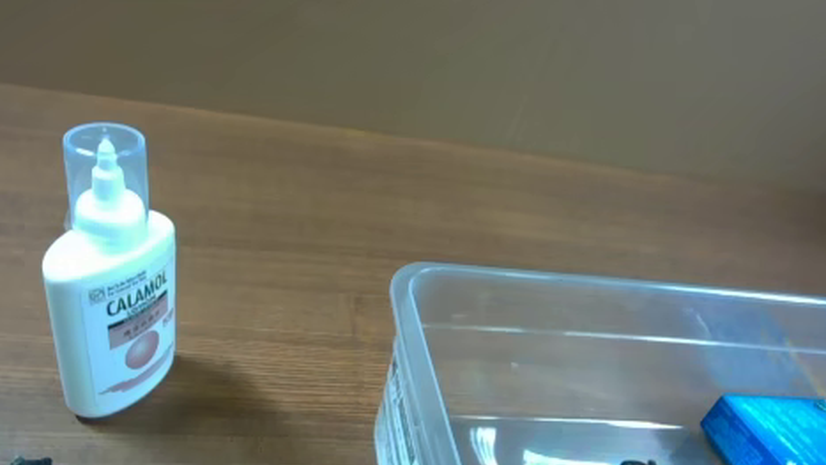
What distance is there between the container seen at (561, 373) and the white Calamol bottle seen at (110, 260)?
22.7 cm
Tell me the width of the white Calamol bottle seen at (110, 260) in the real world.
5.7 cm
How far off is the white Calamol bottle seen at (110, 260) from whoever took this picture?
22.9 cm
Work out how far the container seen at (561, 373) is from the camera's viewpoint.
30.0 cm
